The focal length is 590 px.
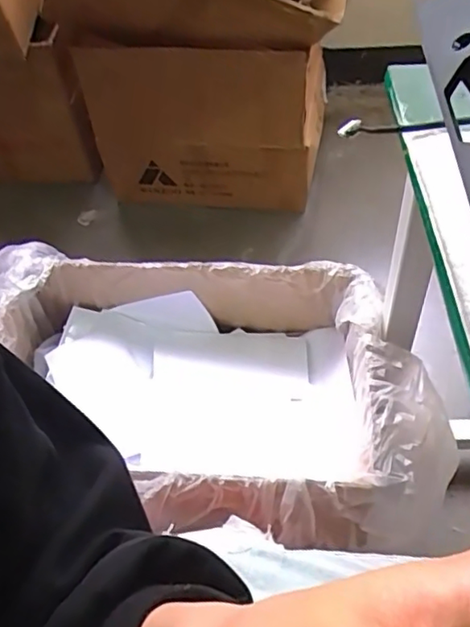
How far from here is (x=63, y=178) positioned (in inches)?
62.33

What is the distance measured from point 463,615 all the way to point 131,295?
2.862ft

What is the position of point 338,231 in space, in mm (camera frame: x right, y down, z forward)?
(301, -239, 1690)

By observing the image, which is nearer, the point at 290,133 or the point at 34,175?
the point at 290,133

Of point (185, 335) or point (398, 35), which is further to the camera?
point (398, 35)

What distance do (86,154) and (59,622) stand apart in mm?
1422

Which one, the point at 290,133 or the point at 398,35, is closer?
the point at 290,133

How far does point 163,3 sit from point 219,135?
0.338 m

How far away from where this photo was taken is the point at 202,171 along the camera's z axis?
4.866ft

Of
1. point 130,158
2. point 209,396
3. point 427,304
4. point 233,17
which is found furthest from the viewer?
point 130,158

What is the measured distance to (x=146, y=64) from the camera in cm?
131.4

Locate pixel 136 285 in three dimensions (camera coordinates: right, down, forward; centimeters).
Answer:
(-15.6, -4.5, 94.2)

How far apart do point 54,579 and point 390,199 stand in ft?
4.698

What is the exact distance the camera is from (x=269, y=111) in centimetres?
131.8

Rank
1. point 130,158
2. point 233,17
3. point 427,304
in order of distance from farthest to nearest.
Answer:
point 130,158, point 427,304, point 233,17

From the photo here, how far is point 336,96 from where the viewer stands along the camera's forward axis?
74.88 inches

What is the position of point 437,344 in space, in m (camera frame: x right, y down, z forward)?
(0.445, 0.067, 1.279)

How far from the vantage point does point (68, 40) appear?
4.277ft

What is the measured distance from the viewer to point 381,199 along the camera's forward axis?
1.571 m

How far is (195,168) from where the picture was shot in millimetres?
1480

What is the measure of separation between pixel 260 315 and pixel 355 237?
79.0 cm

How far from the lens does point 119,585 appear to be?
0.827 ft

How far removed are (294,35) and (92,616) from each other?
3.789ft
